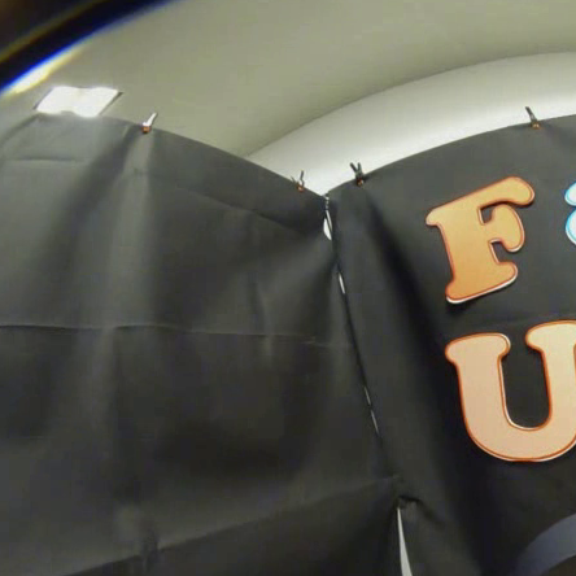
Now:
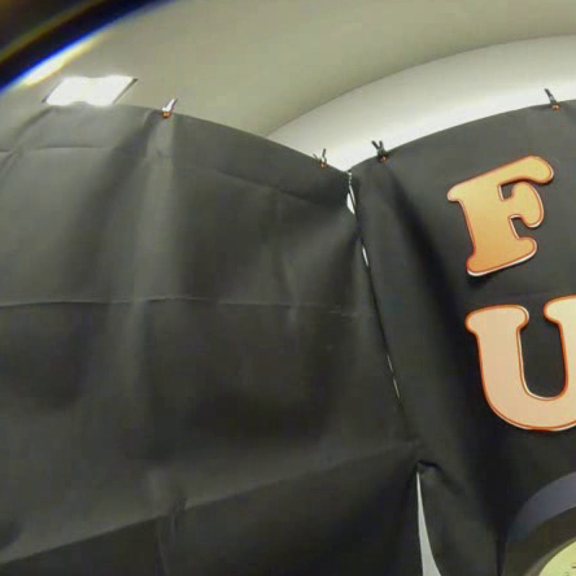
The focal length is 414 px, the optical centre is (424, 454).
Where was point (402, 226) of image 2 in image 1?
[380, 252]
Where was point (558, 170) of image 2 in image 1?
[539, 191]
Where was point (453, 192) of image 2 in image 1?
[432, 216]
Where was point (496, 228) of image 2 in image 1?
[476, 253]
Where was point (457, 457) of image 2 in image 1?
[438, 490]
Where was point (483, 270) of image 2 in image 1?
[462, 297]
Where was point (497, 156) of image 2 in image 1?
[477, 178]
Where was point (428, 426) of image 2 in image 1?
[408, 458]
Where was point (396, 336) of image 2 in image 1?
[373, 366]
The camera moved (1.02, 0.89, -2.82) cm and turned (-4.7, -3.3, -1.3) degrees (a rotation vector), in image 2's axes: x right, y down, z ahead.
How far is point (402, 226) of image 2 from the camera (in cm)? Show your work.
In image 1: (380, 252)
Lens distortion: too large to triangulate
Depth by eye ~ 103.2 cm
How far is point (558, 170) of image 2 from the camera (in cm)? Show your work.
In image 1: (539, 191)
Lens distortion: too large to triangulate
Depth by eye ~ 69.8 cm
